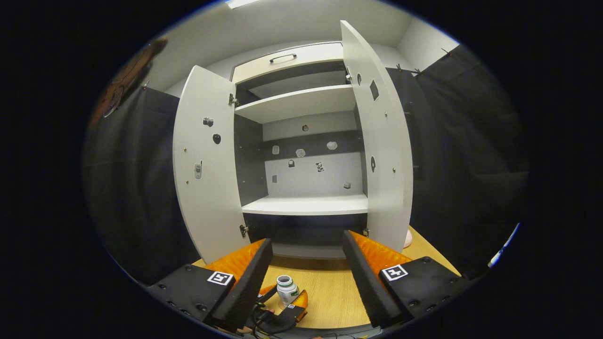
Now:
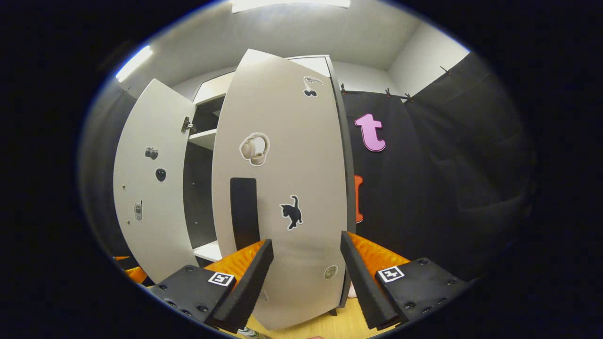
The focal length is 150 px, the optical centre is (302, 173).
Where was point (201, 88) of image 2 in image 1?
[235, 71]
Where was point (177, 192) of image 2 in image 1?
[230, 154]
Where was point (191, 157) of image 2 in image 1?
[238, 126]
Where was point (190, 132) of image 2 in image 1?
[235, 105]
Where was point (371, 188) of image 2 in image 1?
hidden
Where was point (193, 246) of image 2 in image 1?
[242, 203]
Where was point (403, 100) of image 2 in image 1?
[414, 74]
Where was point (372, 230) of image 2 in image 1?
hidden
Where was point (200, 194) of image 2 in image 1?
[246, 157]
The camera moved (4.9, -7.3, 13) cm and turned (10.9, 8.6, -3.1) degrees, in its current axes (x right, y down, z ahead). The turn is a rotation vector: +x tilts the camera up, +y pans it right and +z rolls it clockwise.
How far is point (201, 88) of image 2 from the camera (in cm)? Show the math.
Match in image 1: (235, 71)
Lens distortion: too large to triangulate
Depth ≈ 42.5 cm
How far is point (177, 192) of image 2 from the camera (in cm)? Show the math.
Match in image 1: (230, 154)
Lens distortion: too large to triangulate
Depth ≈ 35.7 cm
